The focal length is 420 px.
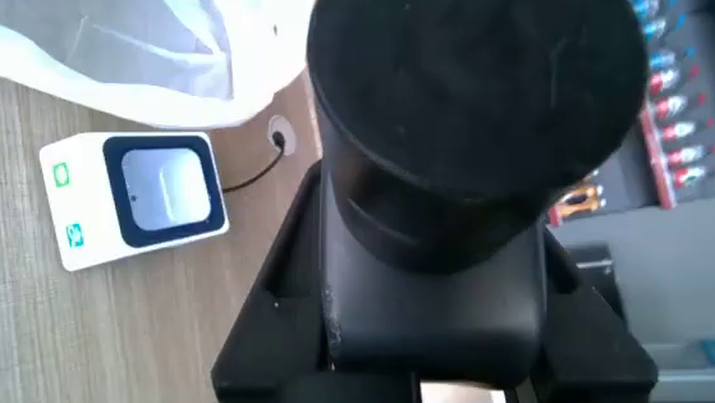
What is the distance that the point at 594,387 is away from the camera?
0.07 metres

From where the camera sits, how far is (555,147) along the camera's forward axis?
0.145 feet

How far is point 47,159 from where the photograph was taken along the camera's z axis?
300 millimetres

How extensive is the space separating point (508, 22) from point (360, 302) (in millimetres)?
47

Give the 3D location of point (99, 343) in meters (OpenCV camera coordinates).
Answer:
(-0.197, 0.108, 0.321)

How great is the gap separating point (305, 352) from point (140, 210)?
0.898 feet

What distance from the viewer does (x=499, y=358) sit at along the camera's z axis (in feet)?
0.23

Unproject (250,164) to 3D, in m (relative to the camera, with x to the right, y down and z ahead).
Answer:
(-0.127, -0.044, 0.492)

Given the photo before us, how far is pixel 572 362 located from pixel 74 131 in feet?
1.25

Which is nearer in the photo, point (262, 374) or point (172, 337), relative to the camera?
point (262, 374)

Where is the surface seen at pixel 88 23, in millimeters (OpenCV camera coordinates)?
(-241, -160, 370)

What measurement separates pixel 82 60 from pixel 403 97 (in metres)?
0.41

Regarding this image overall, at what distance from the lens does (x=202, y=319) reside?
401mm

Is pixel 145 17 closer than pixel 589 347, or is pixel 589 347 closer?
pixel 589 347

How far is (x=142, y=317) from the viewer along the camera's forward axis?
0.35 metres

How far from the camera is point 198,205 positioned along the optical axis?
13.43 inches

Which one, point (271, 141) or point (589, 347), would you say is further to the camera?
point (271, 141)

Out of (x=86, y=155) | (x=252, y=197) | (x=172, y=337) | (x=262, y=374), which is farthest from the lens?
(x=252, y=197)

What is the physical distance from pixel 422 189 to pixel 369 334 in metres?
0.04

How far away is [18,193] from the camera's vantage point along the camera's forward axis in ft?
0.96

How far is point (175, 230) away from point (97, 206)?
5.5cm

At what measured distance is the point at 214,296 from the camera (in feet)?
1.37

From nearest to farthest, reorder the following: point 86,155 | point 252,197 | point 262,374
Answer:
point 262,374, point 86,155, point 252,197
